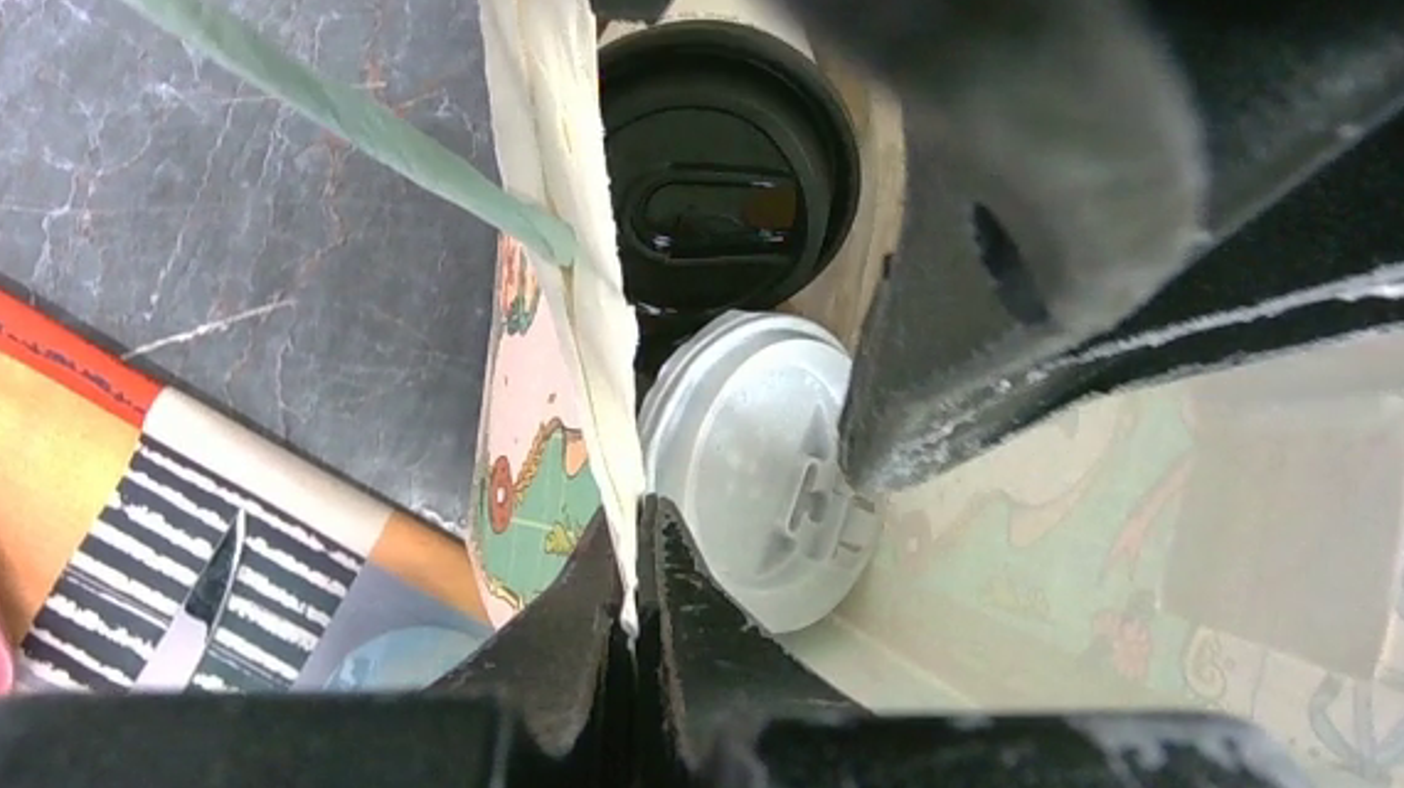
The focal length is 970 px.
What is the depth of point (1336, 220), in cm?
6.9
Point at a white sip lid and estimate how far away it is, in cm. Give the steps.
Pixel: (742, 410)
Edges: (729, 313), (788, 630)
Apparent span = sqrt((788 - 729)**2 + (630 - 313)**2) = 322 px
True span ~ 8.9 cm
Depth = focal length * true span / apparent span = 970 * 8.9 / 322 = 26.8 cm
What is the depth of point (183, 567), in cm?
35.8
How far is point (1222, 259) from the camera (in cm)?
7.4
